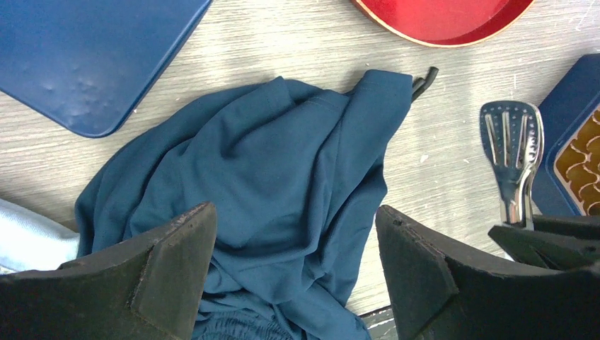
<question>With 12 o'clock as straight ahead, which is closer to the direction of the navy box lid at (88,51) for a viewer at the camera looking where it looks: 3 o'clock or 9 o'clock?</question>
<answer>9 o'clock</answer>
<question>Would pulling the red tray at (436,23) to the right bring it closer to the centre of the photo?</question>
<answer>no</answer>
